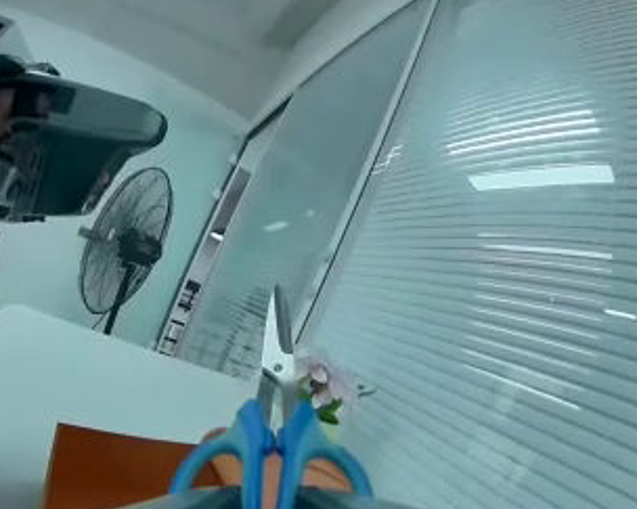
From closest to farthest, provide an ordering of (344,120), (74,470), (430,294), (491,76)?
(74,470) < (430,294) < (491,76) < (344,120)

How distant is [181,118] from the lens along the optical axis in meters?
2.433

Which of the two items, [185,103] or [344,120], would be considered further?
[185,103]

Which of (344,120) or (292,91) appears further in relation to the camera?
(292,91)

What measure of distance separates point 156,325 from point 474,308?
2.324m

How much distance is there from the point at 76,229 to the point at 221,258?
4.307 feet

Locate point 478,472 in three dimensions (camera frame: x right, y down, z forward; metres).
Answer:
(0.231, 0.278, 0.351)

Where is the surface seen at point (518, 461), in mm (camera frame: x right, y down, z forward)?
(268, 243, 323)

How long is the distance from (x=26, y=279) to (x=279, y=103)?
2.190 m

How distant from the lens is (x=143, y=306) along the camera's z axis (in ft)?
7.158

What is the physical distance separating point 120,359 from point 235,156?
2319mm

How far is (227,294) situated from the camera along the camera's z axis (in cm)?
132.3

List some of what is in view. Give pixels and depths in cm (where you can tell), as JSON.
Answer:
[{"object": "orange container", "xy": [114, 474], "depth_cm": 18.1}, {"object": "scissors", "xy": [265, 474]}]

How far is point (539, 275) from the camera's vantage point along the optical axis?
1.406 feet

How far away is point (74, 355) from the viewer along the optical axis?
455mm

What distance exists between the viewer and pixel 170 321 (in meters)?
2.140

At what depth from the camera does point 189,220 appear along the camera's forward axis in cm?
241.3

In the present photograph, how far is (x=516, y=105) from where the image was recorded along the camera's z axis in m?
0.606
